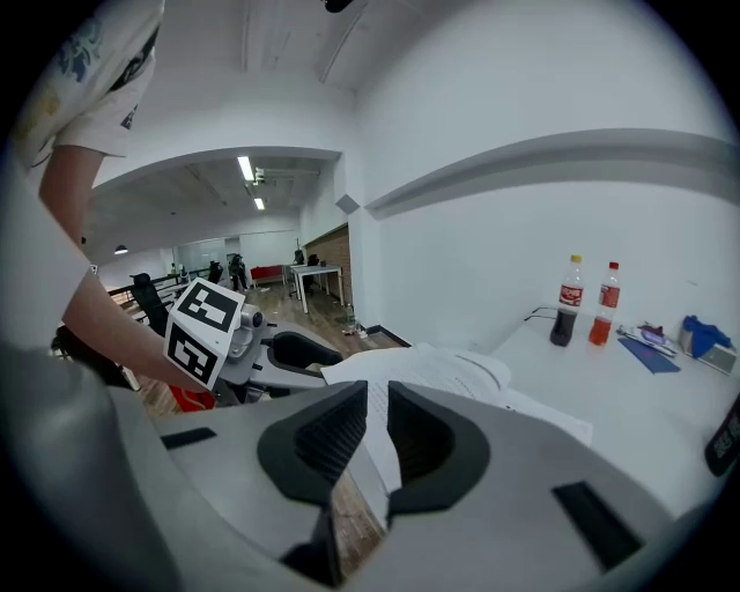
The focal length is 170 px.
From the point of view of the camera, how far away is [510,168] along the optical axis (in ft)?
2.10

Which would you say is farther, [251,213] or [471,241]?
[251,213]

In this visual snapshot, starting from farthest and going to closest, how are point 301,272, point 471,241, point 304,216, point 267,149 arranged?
point 304,216, point 301,272, point 267,149, point 471,241

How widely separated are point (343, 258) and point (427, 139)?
2260mm

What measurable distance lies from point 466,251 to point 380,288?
3.804ft

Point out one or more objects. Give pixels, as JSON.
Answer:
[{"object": "book", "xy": [434, 371]}]

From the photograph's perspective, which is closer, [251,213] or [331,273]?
[331,273]

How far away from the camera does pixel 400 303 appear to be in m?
1.74

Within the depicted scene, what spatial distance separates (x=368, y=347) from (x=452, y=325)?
98.5cm

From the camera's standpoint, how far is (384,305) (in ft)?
6.66

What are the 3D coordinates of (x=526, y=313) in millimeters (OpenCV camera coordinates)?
(797, 89, 732)

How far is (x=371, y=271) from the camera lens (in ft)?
6.46

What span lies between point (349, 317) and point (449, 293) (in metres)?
1.53

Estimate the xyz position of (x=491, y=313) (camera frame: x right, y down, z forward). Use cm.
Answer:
(71.0, 10.2, 92.1)

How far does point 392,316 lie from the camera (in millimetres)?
1916

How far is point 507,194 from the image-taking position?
0.70 metres

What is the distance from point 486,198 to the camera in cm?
81.5

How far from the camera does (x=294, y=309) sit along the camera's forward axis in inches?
127.07
